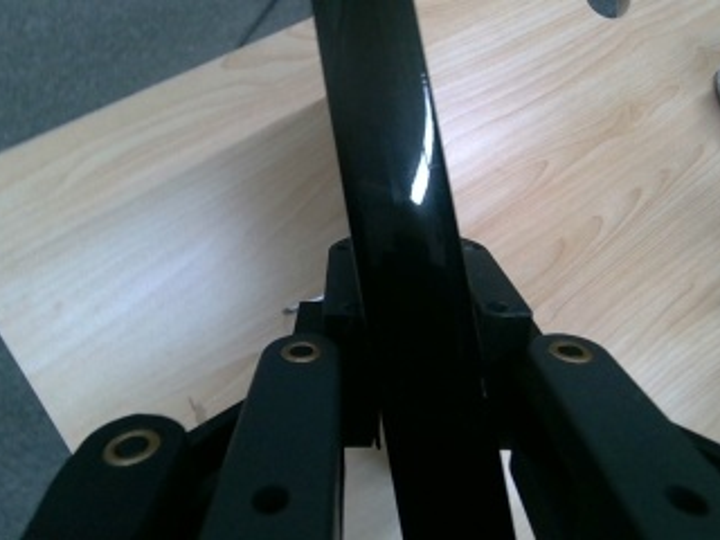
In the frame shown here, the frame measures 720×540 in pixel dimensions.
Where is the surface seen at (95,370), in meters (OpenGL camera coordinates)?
(-0.166, -0.063, -0.303)

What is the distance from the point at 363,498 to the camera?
333 millimetres

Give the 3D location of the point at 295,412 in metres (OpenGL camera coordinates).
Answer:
(-0.008, -0.019, -0.063)

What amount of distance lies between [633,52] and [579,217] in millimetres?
167

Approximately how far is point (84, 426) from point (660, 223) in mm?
465

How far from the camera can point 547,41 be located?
16.29 inches

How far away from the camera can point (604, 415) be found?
2.44 inches

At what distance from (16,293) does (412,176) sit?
31.4cm

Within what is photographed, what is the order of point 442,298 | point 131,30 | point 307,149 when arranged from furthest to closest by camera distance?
point 131,30, point 307,149, point 442,298

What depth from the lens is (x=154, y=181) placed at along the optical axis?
1.067 feet

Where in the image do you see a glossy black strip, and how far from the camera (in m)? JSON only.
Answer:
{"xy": [392, 169], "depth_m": 0.076}

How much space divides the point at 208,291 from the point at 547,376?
0.29 metres

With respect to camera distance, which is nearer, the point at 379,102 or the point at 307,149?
the point at 379,102

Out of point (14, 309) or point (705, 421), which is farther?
point (705, 421)

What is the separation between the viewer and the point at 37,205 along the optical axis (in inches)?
12.06

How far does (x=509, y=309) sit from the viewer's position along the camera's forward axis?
84mm

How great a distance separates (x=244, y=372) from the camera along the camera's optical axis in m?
0.33

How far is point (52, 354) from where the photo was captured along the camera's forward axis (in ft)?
0.98
